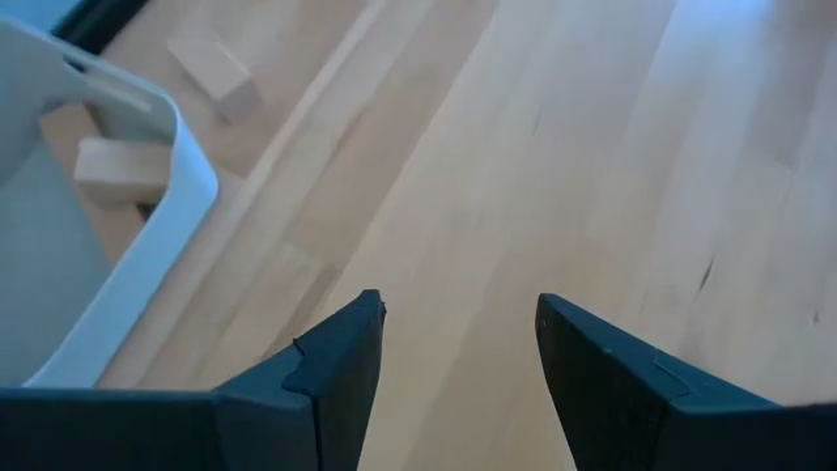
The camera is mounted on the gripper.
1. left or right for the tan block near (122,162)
left
